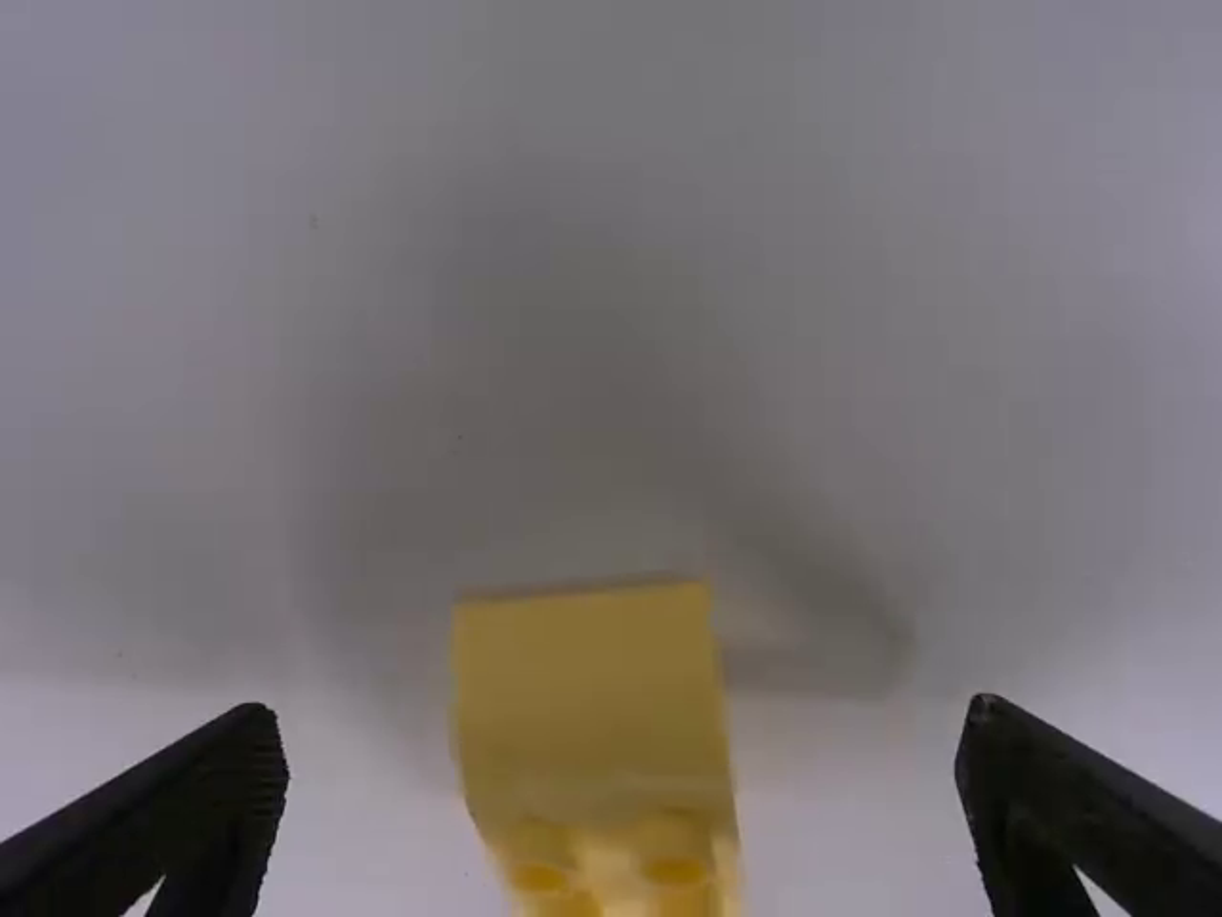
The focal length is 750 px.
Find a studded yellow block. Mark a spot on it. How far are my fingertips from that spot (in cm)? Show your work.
Where the fingertips would meet: at (618, 742), depth ≈ 9.5 cm
Studded yellow block: at (596, 707), depth ≈ 8.6 cm
Ahead = object depth - fingertip depth = 8.6 - 9.5 = -0.9 cm
Right of the fingertips ≈ -0.3 cm
Down from the fingertips ≈ -0.7 cm
Distance = √(ahead² + right² + down²) = √((-0.9)² + (-0.3)² + (-0.7)²) = 1.2 cm
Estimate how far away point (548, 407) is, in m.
0.08
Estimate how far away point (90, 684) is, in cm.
10.9
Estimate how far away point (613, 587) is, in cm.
9.5
